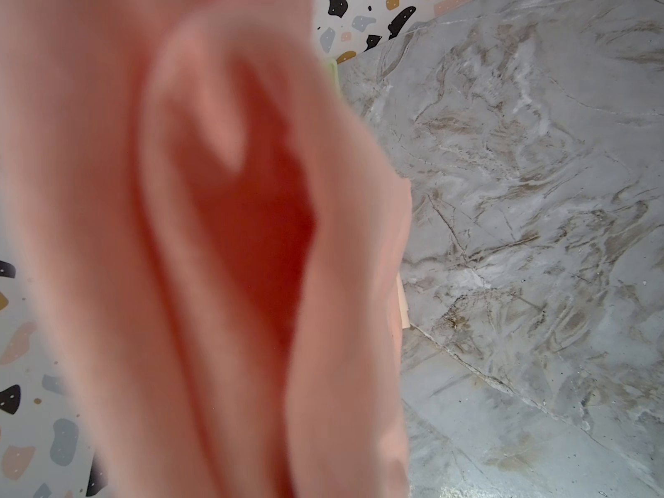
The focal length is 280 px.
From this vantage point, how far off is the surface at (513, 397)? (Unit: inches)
12.9 in
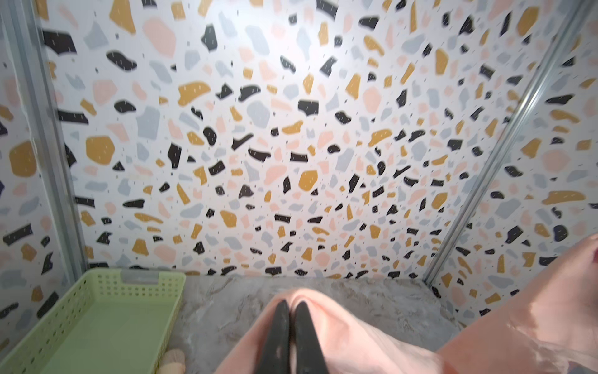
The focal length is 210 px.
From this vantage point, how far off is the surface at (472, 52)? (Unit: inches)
22.3 in
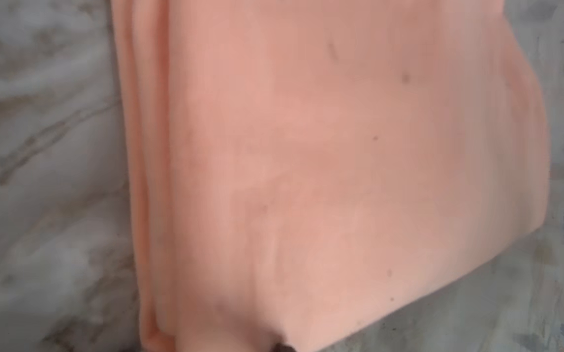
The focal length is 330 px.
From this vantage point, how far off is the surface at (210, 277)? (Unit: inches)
3.2 in
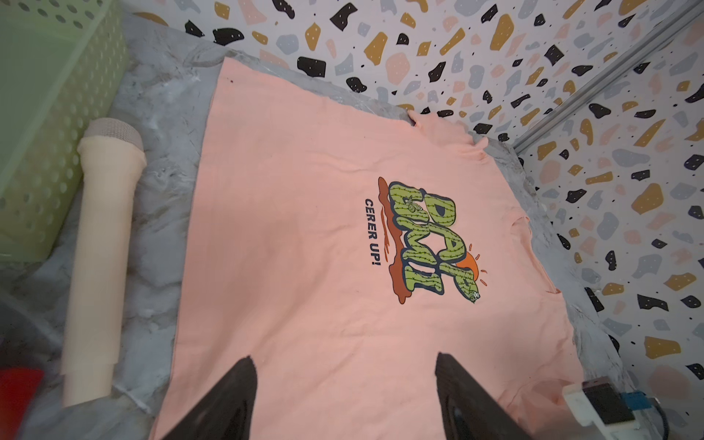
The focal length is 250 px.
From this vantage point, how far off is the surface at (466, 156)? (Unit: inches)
23.3 in
